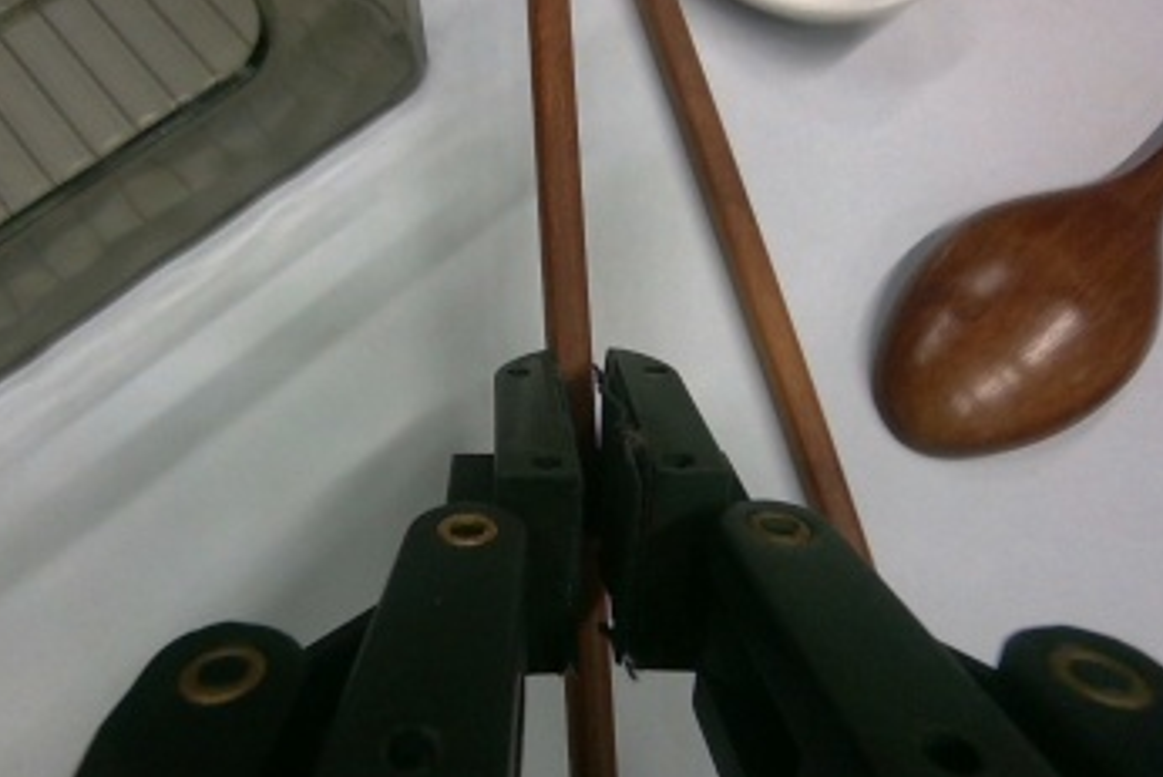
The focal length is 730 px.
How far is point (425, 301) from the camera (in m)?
0.147
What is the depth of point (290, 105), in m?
0.137
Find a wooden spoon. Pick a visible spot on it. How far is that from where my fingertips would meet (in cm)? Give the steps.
Where the fingertips would meet: at (573, 440), depth ~ 11.4 cm
Wooden spoon: at (1036, 304), depth ~ 13.2 cm
Ahead = object depth - fingertip depth = 13.2 - 11.4 = 1.8 cm
Right of the fingertips ~ 8.6 cm
Down from the fingertips ~ -2.3 cm
Total distance = sqrt(ahead**2 + right**2 + down**2) = sqrt(1.8**2 + 8.6**2 + (-2.3)**2) = 9.1 cm
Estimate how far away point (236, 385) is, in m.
0.141
